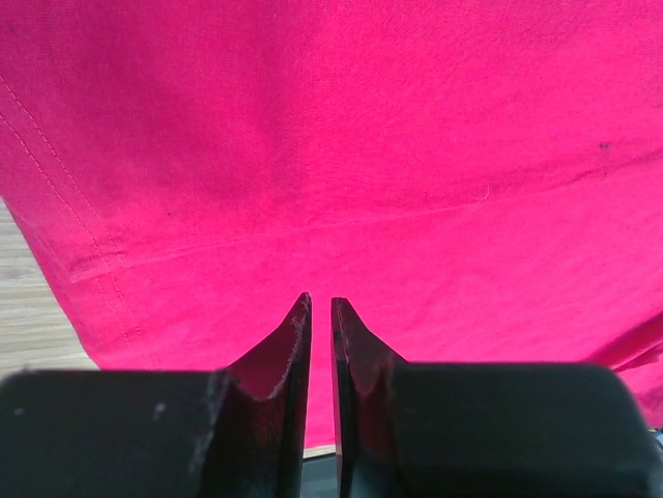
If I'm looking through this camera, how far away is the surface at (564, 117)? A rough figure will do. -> 19 cm from the camera.
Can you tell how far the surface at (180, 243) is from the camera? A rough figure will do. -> That's 18 cm.
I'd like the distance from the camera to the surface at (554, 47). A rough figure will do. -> That's 17 cm.
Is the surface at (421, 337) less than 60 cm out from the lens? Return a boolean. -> True
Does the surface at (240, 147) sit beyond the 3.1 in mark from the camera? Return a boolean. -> True
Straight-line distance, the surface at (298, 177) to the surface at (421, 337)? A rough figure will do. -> They're about 15 cm apart.
